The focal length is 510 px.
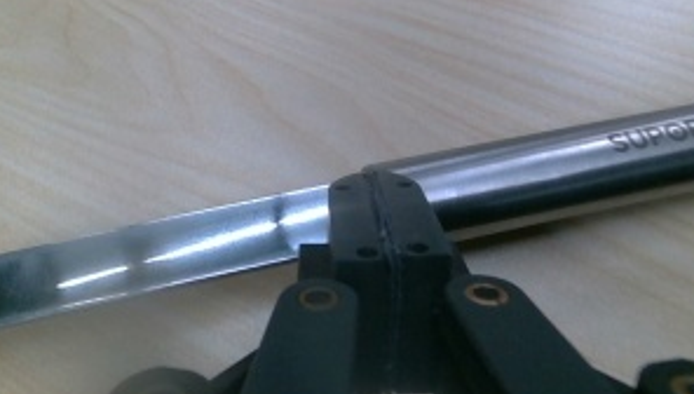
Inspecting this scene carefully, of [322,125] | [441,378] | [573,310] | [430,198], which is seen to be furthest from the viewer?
[322,125]

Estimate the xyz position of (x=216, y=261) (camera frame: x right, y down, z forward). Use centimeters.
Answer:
(-2.7, 1.3, 10.4)

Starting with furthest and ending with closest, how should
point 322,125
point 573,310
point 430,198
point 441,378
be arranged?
point 322,125 > point 573,310 > point 430,198 > point 441,378

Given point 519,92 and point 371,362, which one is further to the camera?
point 519,92

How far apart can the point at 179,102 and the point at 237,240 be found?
0.07 metres

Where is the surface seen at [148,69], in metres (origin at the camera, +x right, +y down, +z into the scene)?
(-0.060, -0.039, 0.150)

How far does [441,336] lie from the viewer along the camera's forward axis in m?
0.07

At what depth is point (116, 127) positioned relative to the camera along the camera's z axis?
0.463 ft

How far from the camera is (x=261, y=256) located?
9.9 cm

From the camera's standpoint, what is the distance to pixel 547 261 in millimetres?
126

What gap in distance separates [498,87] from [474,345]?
104mm

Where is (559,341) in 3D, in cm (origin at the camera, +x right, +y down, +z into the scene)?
(2.5, 1.7, 6.2)

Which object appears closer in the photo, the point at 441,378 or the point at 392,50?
the point at 441,378

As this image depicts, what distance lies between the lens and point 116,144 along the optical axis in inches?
5.47

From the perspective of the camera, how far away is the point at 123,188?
0.13m

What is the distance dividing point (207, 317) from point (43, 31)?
0.361ft

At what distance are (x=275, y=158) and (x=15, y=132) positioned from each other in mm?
76

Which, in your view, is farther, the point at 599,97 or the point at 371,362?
the point at 599,97

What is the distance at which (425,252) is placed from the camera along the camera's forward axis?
7.8 centimetres

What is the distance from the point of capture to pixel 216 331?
0.386 ft

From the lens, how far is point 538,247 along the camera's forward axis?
5.04 inches

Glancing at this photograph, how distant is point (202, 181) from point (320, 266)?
63 mm

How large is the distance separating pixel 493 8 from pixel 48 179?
0.14m
